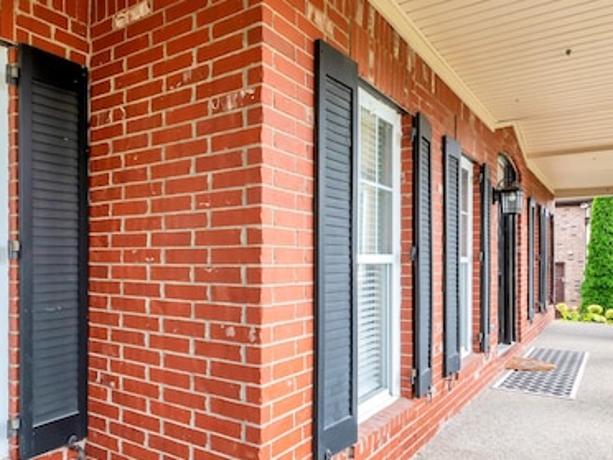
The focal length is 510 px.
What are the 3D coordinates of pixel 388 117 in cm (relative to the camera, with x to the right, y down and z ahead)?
(48, -68, 330)

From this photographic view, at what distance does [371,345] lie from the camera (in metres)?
3.22

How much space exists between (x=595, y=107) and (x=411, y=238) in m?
3.01

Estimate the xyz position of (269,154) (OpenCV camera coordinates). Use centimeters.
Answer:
(-15, -28, 193)

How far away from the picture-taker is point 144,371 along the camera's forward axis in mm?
2151

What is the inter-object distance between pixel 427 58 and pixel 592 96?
6.67 feet

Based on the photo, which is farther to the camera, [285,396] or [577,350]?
[577,350]

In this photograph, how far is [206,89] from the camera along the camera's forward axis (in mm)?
2035

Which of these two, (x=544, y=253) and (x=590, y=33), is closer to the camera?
(x=590, y=33)

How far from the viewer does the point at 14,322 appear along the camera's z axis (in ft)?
6.67

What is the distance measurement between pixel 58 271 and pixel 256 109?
1167 mm

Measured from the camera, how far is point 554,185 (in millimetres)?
11623

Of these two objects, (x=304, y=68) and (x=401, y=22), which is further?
(x=401, y=22)

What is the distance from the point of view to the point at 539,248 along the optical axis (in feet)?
33.7

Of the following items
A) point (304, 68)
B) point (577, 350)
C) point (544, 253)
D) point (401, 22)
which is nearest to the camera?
point (304, 68)

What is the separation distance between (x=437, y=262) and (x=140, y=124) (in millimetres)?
2446

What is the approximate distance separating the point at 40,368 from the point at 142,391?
47 cm

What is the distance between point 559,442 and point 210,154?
333cm

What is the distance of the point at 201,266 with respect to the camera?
2003 millimetres

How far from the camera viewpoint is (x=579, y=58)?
4.01 metres

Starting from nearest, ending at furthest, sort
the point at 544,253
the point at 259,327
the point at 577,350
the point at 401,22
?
1. the point at 259,327
2. the point at 401,22
3. the point at 577,350
4. the point at 544,253

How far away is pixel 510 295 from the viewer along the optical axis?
7.13m

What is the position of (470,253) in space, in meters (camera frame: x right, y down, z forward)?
(1.55, 0.24, 5.28)
